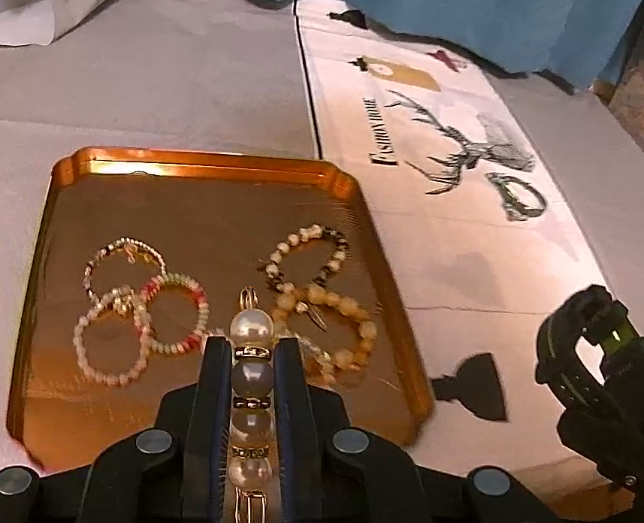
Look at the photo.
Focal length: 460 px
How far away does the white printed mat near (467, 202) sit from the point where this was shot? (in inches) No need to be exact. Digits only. 18
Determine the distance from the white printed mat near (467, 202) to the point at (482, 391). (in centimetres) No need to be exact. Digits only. 20
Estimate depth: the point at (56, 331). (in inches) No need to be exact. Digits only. 10
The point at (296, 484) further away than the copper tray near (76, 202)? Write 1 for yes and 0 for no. 0
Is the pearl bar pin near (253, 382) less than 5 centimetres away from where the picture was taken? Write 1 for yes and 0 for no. 0
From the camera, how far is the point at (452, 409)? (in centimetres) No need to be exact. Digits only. 30
